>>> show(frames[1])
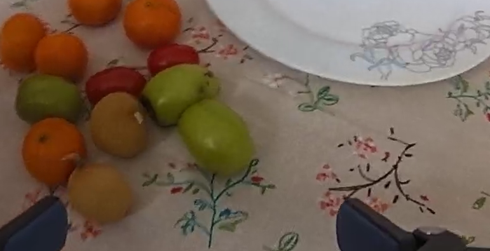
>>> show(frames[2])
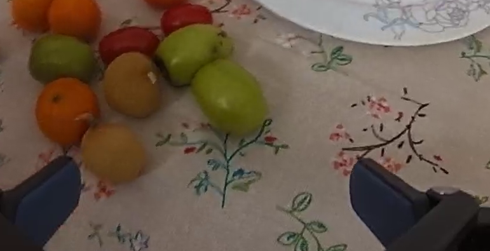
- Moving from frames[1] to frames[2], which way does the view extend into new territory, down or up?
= down
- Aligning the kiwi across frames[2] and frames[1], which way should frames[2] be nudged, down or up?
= down
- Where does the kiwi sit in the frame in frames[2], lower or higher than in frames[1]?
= higher
